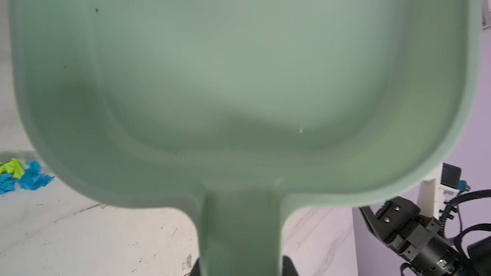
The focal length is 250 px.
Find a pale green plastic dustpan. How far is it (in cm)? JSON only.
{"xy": [245, 64], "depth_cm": 9.6}
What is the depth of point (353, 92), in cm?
9.4
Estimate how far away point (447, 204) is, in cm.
35.9
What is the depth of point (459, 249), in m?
0.339
